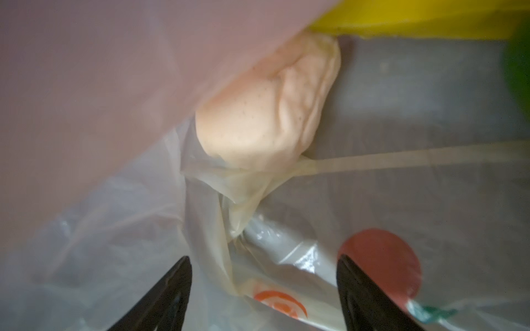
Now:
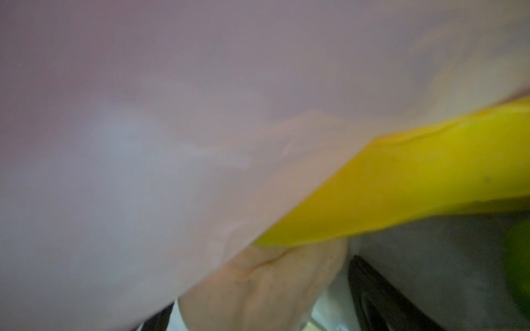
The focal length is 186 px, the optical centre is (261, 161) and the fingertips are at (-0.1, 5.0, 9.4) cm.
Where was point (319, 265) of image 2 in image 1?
[326, 63]
